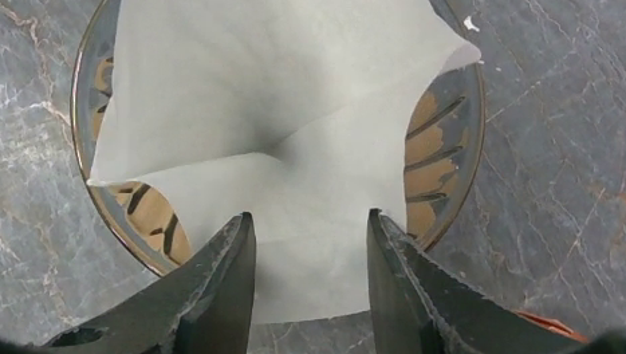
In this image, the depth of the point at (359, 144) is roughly 6.8 in.
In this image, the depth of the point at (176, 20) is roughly 6.2 in.
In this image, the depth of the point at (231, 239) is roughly 4.9 in.
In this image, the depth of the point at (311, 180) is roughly 7.1 in.
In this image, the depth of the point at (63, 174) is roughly 12.0 in.
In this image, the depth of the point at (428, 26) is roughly 6.2 in.
